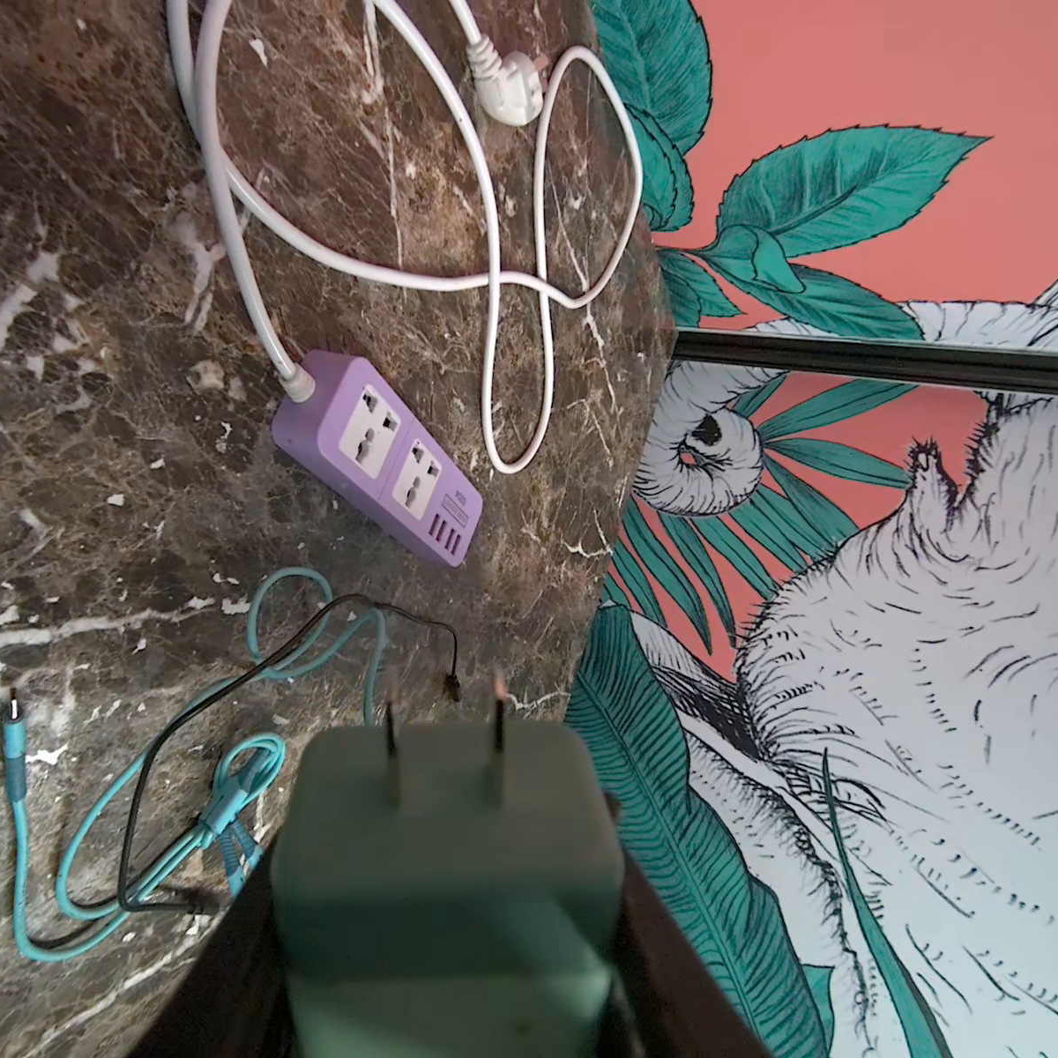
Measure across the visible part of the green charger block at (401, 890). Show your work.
Physical size: about 3.9 cm
Edge pixels: (273, 890), (620, 890)
Size in the image = 620 - 273 = 347 px
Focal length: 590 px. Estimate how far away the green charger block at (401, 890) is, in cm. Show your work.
Depth = focal length * physical size / size in the image = 590 * 3.9 / 347 = 6.6 cm
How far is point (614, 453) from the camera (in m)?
0.686
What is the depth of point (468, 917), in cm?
6.6
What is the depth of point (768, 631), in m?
0.733
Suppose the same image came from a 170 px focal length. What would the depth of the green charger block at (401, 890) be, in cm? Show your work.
Depth = focal length * physical size / size in the image = 170 * 3.9 / 347 = 1.9 cm
